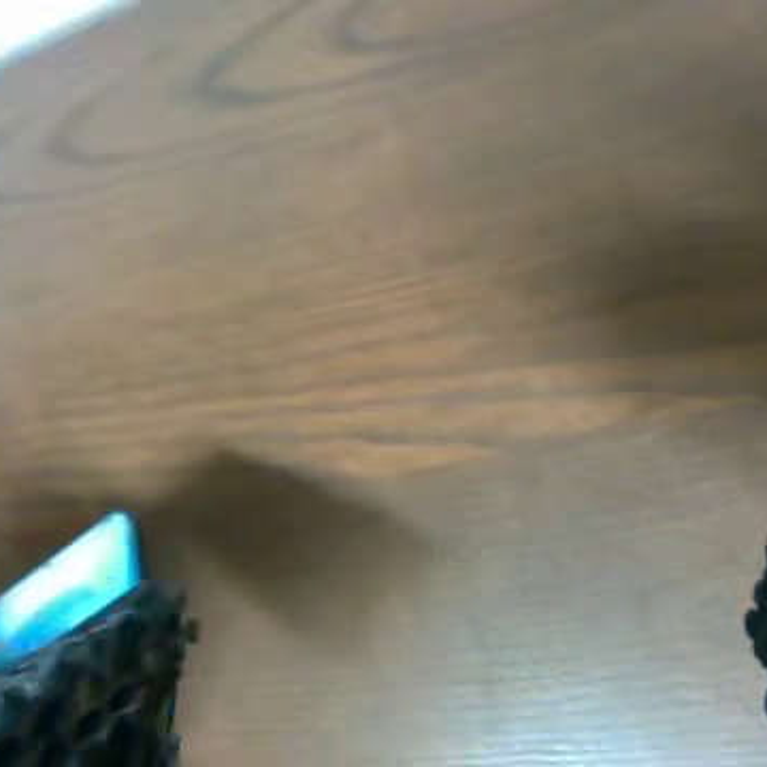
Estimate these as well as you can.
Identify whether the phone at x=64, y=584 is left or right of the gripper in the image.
left
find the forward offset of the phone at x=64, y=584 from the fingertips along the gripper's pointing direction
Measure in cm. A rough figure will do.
about 13 cm
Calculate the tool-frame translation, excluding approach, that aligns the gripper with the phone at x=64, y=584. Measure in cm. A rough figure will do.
left: 14 cm, then down: 11 cm
